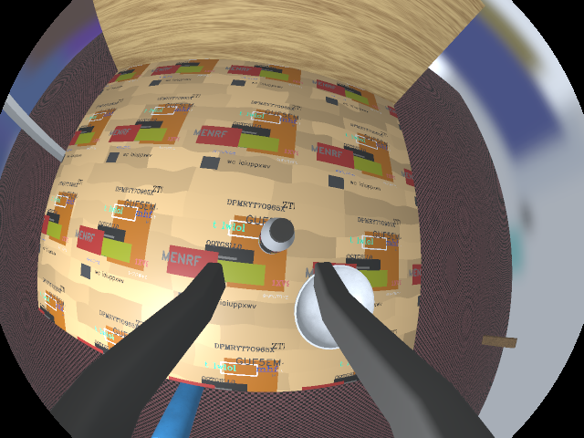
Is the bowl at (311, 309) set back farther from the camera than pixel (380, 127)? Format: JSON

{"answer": false}

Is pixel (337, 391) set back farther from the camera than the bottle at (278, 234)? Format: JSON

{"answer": true}

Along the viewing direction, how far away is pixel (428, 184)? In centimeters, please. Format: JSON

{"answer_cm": 147.1}

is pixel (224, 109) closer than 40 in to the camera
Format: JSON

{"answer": true}

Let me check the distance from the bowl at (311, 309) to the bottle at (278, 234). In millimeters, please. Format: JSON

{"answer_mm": 179}

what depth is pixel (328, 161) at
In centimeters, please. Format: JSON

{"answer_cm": 41.2}

